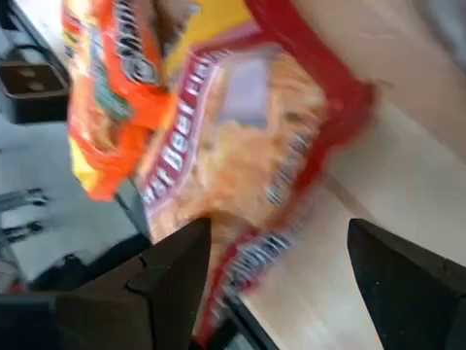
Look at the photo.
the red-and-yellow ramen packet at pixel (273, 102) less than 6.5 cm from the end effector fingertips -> Yes.
